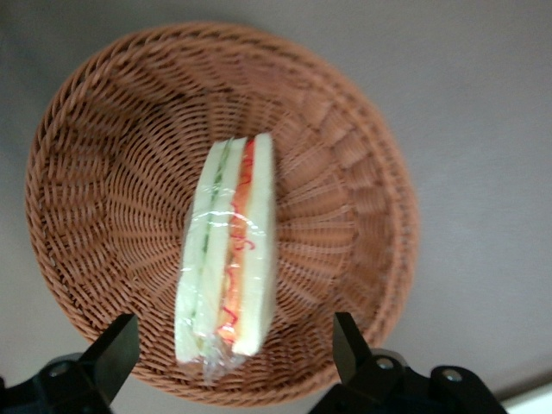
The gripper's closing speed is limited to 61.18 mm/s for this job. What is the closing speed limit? The closing speed limit is 61.18 mm/s.
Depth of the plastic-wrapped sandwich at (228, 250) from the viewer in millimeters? Its depth is about 193 mm.
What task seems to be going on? The gripper seems to be picking up a wrapped sandwich from a basket or placing it there.
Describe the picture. A plastic-wrapped sandwich with white bread and green and orange-red fillings lies in a round brown wicker basket on a grey surface, with two black gripper fingers at the bottom edge.
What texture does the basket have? The basket has a woven wicker texture.
